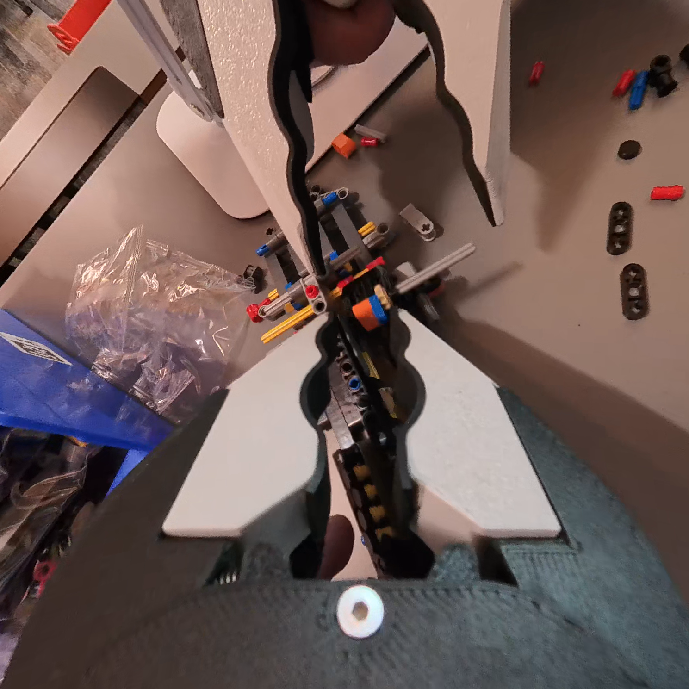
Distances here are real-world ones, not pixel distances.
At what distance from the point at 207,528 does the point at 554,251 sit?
17.3 centimetres

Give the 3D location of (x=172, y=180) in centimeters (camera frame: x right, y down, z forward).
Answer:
(-12.7, -12.2, 29.0)

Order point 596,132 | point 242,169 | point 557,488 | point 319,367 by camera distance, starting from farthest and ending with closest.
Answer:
point 242,169
point 596,132
point 319,367
point 557,488

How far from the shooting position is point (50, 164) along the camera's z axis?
36.8 cm

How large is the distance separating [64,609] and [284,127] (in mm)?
138

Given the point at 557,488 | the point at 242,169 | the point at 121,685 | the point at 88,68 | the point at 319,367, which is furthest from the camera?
the point at 88,68

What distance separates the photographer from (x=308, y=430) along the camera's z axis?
0.082 metres

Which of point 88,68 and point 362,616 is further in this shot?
point 88,68

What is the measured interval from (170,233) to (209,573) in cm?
26.5

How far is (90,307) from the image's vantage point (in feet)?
0.850

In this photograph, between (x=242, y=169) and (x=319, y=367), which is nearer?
(x=319, y=367)

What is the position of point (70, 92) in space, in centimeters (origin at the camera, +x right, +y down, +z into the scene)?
(-26.9, -24.9, 39.1)

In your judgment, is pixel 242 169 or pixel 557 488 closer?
pixel 557 488

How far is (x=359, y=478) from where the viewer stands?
0.449ft

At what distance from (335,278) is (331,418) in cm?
6.4

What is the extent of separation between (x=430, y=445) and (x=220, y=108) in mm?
133

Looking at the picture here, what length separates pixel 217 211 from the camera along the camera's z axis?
10.32 inches

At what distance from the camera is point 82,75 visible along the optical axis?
1.286ft

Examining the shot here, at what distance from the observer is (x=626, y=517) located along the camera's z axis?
61 mm

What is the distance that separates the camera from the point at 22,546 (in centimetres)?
16.9

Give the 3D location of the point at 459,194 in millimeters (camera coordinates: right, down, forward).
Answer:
(61, -78, 193)

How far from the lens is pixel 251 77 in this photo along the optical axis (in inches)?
5.03

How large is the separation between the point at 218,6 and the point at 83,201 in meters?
0.275
